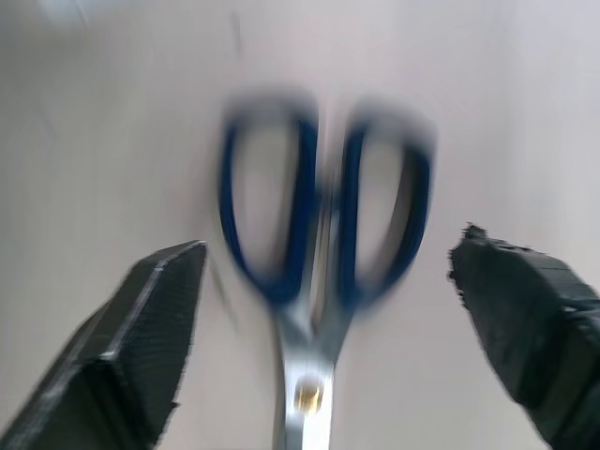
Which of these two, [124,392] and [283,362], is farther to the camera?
[283,362]

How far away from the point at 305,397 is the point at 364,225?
0.071 m

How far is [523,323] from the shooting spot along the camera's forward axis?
0.071 meters

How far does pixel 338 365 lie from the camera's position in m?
0.144

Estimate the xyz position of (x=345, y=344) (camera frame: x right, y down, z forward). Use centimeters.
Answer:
(2.0, 4.6, 14.5)

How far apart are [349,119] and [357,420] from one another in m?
0.123

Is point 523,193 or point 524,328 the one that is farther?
point 523,193

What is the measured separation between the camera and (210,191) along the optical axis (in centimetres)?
14.8

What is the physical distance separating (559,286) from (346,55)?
0.434ft

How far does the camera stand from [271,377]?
0.143 m

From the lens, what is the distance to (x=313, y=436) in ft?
0.455

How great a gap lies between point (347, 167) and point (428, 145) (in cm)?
3.9

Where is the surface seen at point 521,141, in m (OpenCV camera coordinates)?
(0.104, -0.040, 0.168)

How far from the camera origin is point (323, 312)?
14.4cm

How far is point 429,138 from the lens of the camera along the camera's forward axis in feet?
0.530

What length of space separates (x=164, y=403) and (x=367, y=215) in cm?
10.8

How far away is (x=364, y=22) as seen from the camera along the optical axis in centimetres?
16.6

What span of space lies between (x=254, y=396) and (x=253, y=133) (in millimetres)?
104

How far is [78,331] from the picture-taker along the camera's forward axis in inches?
2.47

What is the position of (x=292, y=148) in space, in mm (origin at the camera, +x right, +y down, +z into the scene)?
(-1, -33, 155)

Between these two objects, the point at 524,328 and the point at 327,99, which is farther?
the point at 327,99
